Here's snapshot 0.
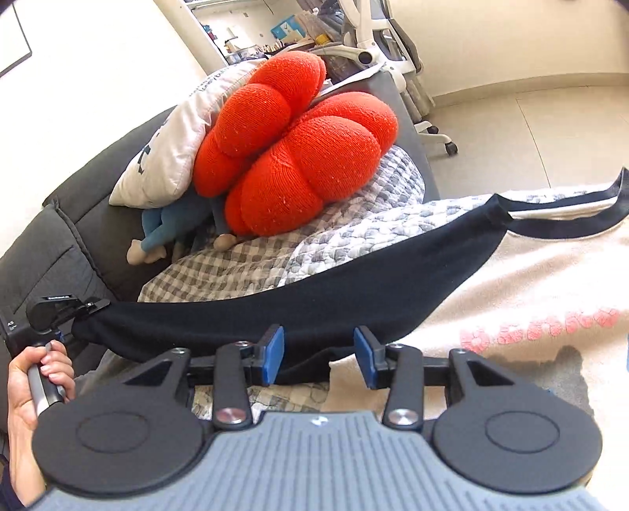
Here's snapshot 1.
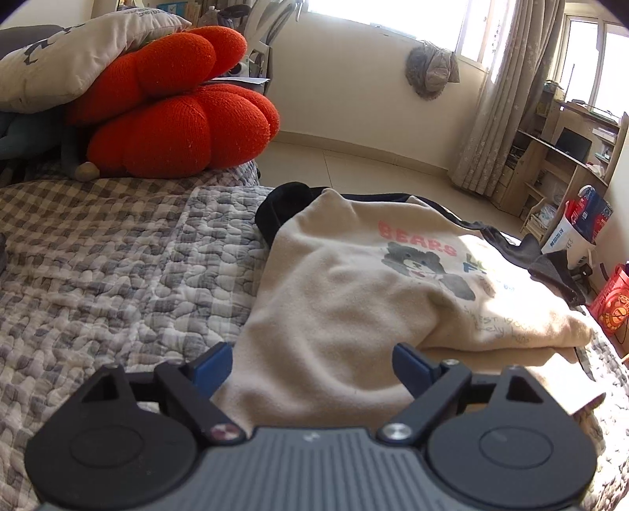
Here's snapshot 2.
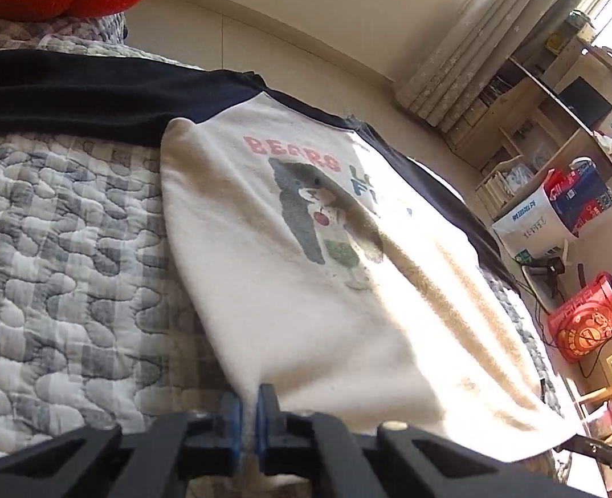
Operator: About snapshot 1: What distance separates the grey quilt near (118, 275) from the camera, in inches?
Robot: The depth is 8.8 inches.
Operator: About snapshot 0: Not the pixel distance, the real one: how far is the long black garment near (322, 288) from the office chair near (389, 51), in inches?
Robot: They're about 44.7 inches apart.
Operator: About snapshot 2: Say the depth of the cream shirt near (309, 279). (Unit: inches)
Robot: I'd estimate 10.4 inches.
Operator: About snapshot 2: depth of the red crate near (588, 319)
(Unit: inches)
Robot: Depth: 56.4 inches.
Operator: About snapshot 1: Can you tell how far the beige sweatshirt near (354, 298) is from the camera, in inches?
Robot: Somewhere near 7.8 inches.
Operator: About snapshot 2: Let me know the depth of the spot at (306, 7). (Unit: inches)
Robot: The camera is 80.1 inches from the spot at (306, 7).
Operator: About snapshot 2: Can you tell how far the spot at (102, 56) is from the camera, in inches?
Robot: It's roughly 13.1 inches from the lens.
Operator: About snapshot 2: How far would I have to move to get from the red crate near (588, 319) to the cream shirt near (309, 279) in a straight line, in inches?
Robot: Around 65.2 inches, point to point.
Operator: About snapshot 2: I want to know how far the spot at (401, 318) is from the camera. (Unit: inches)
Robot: Roughly 11.9 inches.
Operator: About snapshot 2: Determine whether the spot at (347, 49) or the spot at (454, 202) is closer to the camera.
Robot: That's the spot at (454, 202).
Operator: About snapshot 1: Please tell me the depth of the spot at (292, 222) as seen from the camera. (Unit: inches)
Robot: That's 10.2 inches.
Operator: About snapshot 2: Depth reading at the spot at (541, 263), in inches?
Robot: The camera is 70.3 inches from the spot at (541, 263).
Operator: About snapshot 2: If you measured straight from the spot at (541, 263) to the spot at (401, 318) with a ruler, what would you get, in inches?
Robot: roughly 71.3 inches
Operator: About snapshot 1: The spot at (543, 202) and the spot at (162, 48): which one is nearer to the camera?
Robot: Going with the spot at (162, 48).
